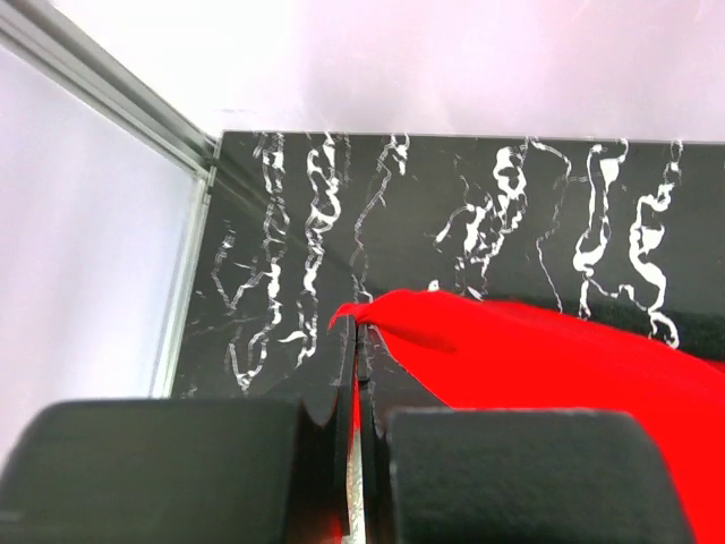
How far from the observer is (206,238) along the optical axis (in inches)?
16.25

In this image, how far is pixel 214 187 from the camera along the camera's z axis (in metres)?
0.42

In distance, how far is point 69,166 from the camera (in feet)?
1.05

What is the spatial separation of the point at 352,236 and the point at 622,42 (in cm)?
22.8

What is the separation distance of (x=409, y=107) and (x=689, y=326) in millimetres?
262

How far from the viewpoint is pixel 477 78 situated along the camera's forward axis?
296 millimetres

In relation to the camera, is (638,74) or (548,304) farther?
(548,304)

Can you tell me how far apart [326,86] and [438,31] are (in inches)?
4.07

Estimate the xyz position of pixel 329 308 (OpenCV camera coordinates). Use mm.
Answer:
(-30, 28, 374)

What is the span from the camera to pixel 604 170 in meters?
0.35

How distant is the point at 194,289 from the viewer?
1.329ft

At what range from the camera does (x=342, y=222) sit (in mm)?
386

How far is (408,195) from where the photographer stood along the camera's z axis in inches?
14.87

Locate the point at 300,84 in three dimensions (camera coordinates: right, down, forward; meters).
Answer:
(-0.048, -0.144, 0.331)

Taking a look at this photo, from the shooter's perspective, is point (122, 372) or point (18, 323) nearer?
point (18, 323)

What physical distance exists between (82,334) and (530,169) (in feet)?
1.25

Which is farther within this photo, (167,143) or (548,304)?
(167,143)
